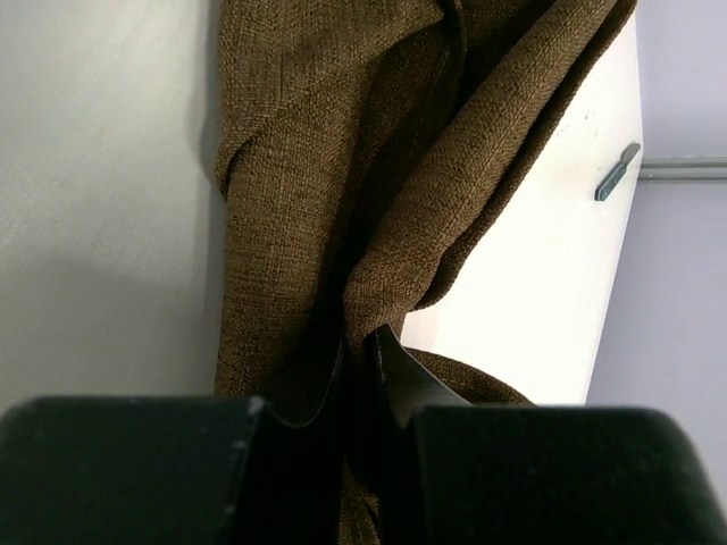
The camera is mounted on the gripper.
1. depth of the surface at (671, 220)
approx. 66.2 centimeters
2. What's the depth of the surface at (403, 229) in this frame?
approx. 11.8 centimeters
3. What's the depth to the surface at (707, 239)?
approx. 62.9 centimeters
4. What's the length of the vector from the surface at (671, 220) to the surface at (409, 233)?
approx. 70.9 centimeters
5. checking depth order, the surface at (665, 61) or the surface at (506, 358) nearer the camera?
the surface at (506, 358)
